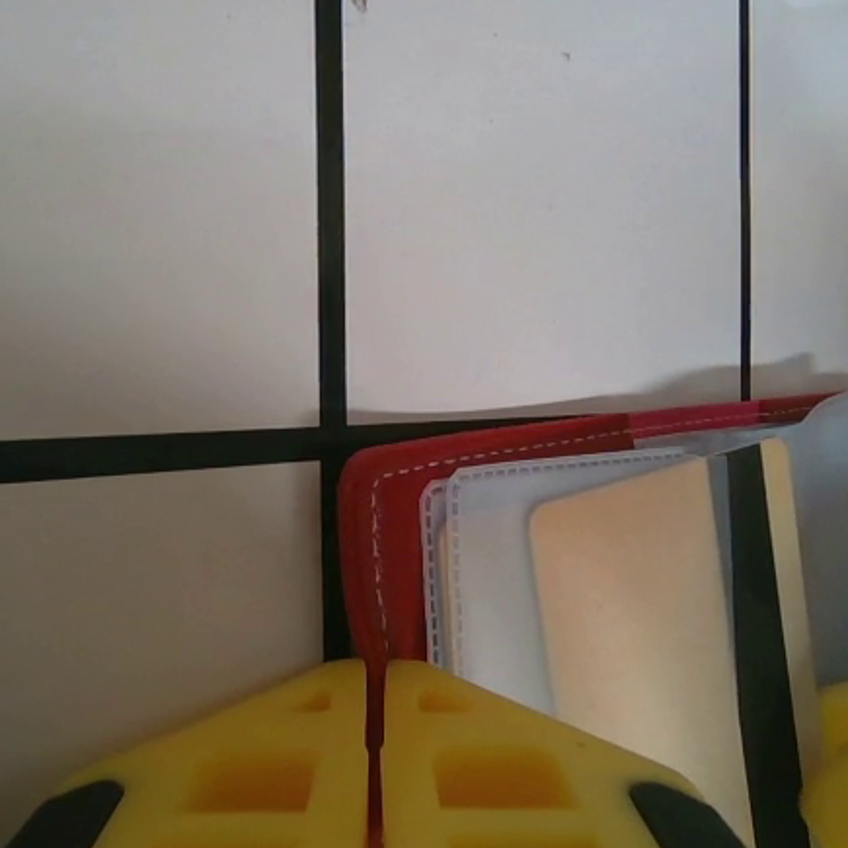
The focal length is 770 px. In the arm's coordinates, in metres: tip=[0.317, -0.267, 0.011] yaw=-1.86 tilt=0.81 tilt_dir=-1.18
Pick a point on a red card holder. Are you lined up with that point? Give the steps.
Red card holder: at (398, 531)
Where the gripper would land if lowered straight down: (359, 691)
Gap right in the image ≈ 0.001 m
Gap up in the image ≈ 0.020 m
Image right, in the arm's axes = (cos(yaw), sin(yaw)) = (cos(-1.86), sin(-1.86)) = (-0.285, -0.958)
Image up, in the arm's axes = (-sin(yaw), cos(yaw)) = (0.958, -0.285)
Move = gap right · image right + gap up · image up = 0.001 · (-0.285, -0.958) + 0.020 · (0.958, -0.285) = (0.019, -0.007) m
Goal = tip + move = (0.317, -0.267) + (0.019, -0.007) = (0.336, -0.274) m
Distance to move = √(0.019² + (-0.007)²) = 0.02025 m
Lined up (within 0.02 m)? 0.02025 ≥ 0.02, so no
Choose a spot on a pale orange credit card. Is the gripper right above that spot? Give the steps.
Pale orange credit card: at (632, 618)
Where the gripper would land if lowered straight down: (359, 691)
Gap right in the image ≈ 0.041 m
Gap up in the image ≈ 0.005 m
Image right, in the arm's axes = (cos(yaw), sin(yaw)) = (cos(-1.86), sin(-1.86)) = (-0.285, -0.958)
Image up, in the arm's axes = (-sin(yaw), cos(yaw)) = (0.958, -0.285)
Move = gap right · image right + gap up · image up = 0.041 · (-0.285, -0.958) + 0.005 · (0.958, -0.285) = (-0.007, -0.041) m
Goal = tip + move = (0.317, -0.267) + (-0.007, -0.041) = (0.310, -0.308) m
Distance to move = √((-0.007)² + (-0.041)²) = 0.042 m
Lined up (within 0.02 m)? 0.042 ≥ 0.02, so no
